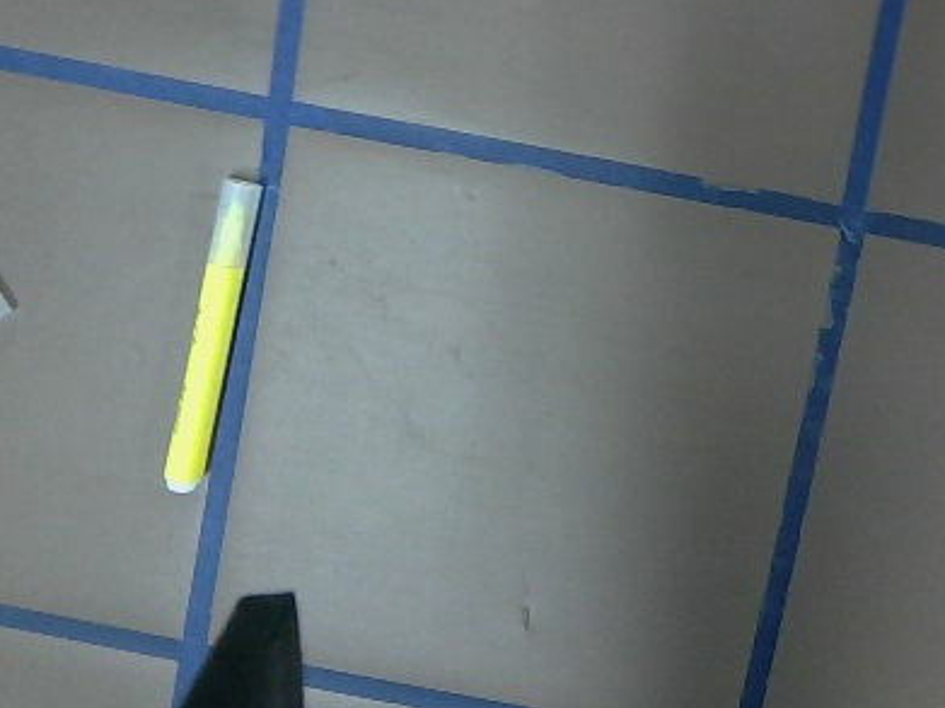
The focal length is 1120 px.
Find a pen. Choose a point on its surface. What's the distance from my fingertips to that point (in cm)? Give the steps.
Where the fingertips would meet: at (634, 611), depth ≈ 16.0 cm
Pen: at (238, 194), depth ≈ 46.0 cm
Ahead = object depth − fingertip depth = 46.0 − 16.0 = 30.0 cm
Right of the fingertips ≈ -14.0 cm
Down from the fingertips ≈ -6.4 cm
Distance = √(ahead² + right² + down²) = √(30.0² + (-14.0)² + (-6.4)²) = 33.7 cm
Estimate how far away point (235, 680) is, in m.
0.122
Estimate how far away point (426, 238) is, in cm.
46.8
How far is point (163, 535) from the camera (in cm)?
48.3
